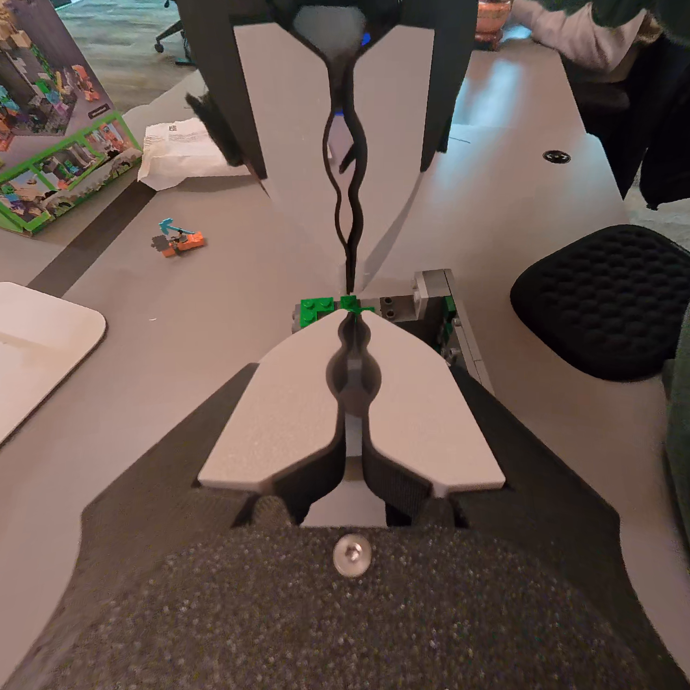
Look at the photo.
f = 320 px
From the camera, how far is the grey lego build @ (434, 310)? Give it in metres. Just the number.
0.141
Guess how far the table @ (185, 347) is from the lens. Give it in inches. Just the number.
11.2
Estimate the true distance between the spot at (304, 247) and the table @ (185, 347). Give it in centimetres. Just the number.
15.8
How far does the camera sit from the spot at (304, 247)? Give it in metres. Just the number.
0.346
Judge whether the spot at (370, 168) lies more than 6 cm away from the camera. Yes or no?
Yes.
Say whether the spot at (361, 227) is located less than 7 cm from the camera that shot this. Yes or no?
No.
